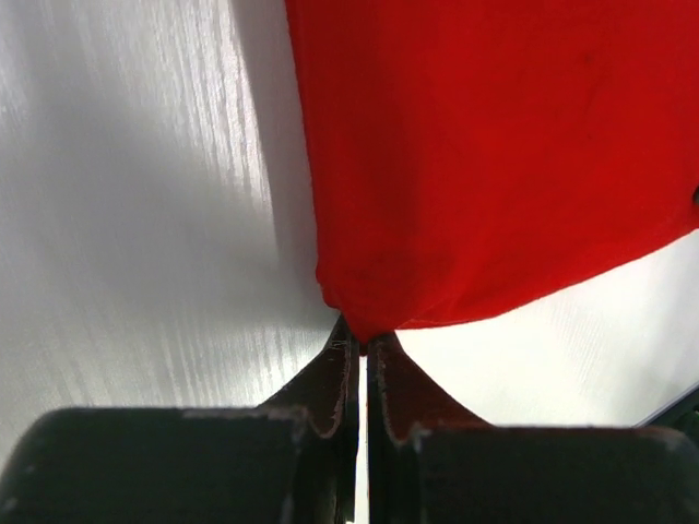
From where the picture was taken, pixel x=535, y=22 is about 0.128 meters away.
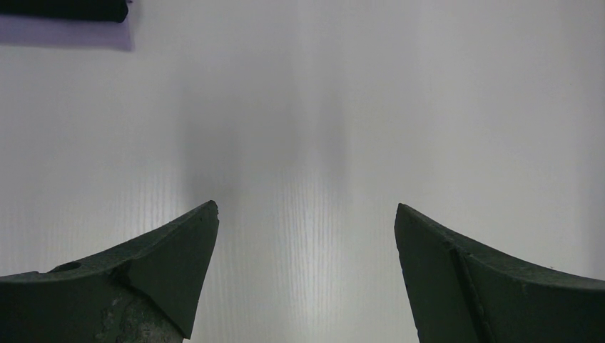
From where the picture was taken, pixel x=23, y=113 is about 0.233 meters away.
